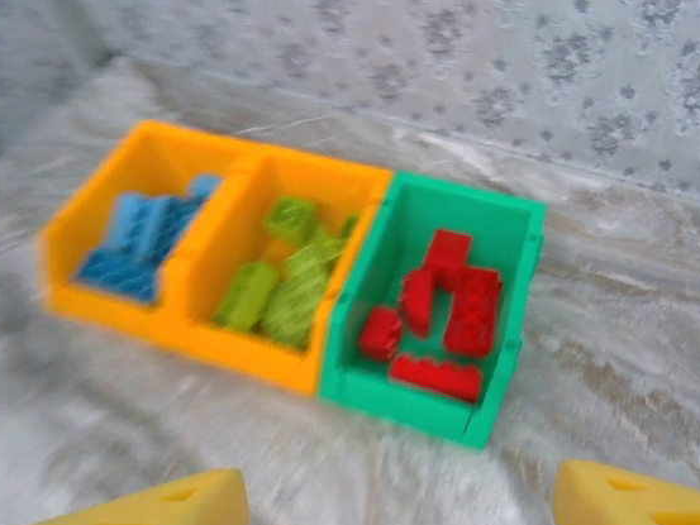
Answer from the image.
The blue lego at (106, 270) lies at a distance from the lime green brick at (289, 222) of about 15 centimetres.
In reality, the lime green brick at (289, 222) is 4 centimetres wide.
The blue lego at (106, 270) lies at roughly 39 centimetres from the camera.
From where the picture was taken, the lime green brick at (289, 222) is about 41 centimetres away.
